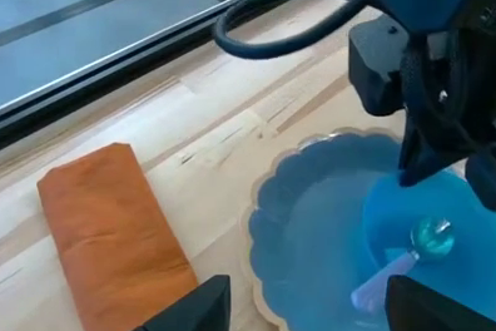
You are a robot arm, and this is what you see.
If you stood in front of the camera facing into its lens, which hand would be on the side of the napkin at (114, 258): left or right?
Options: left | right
right

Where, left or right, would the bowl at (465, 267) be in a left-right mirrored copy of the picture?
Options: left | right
left

